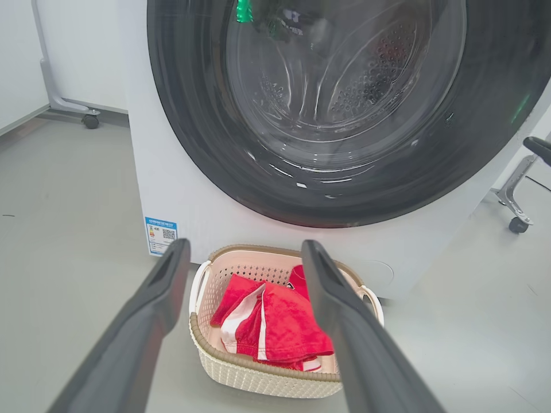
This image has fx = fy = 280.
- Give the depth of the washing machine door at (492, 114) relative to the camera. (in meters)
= 0.318
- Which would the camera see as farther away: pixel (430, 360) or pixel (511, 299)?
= pixel (511, 299)
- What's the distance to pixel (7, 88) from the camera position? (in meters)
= 0.685
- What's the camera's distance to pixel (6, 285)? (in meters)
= 0.431
